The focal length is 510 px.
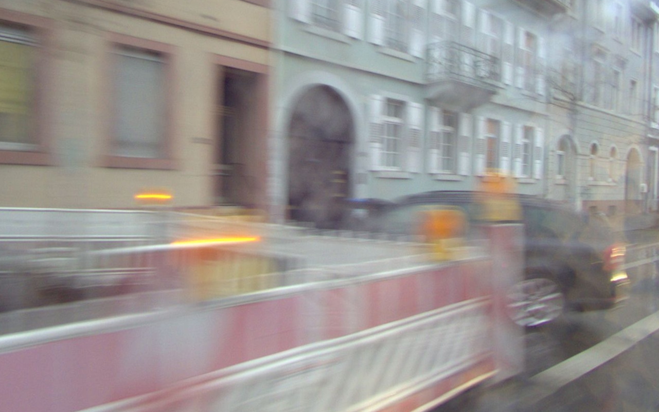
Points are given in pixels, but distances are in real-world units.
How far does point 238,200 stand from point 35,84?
494 cm

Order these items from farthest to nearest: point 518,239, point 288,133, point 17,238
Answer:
point 288,133 > point 17,238 > point 518,239

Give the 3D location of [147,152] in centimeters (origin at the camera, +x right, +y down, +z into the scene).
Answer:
(-347, -98, 960)

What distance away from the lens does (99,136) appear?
877 cm

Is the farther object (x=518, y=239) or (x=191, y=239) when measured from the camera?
(x=191, y=239)

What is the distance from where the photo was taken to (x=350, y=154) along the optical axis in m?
13.4

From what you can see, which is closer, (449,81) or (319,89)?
(319,89)

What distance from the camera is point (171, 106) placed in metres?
9.72

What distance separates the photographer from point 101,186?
887 cm

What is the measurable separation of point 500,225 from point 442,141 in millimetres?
13171

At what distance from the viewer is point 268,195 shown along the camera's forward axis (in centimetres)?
1143

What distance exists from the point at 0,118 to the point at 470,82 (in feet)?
44.1

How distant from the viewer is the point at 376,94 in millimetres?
13727

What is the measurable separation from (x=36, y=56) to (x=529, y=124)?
693 inches

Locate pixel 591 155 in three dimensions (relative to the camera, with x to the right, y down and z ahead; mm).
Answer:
(12205, -2306, 24267)

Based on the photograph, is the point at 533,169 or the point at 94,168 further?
the point at 533,169

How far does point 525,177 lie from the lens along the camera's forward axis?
19.9 m

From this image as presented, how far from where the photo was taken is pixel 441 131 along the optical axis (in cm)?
1588

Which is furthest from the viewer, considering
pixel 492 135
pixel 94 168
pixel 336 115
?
pixel 492 135

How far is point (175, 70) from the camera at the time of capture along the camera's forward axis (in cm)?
970

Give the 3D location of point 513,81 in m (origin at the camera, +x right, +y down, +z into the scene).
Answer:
(6.73, -4.42, 18.88)

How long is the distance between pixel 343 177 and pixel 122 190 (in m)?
5.91

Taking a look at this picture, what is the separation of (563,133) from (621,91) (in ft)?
25.3
